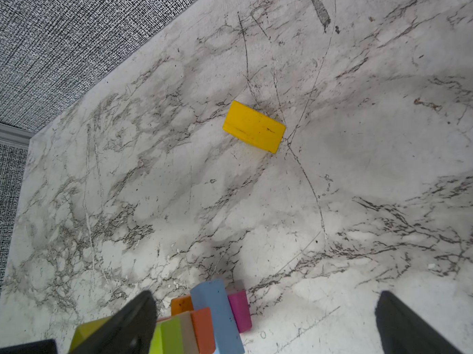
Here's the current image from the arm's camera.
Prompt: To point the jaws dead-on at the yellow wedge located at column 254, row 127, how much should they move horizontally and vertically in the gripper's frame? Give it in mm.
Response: 9 mm to the left and 25 mm up.

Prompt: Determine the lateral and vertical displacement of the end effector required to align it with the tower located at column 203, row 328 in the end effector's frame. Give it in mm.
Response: 45 mm to the left and 85 mm down.

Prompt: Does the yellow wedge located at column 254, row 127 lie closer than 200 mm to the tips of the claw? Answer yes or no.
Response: Yes.

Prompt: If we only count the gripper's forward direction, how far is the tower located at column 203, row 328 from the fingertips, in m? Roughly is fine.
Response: 0.04 m.

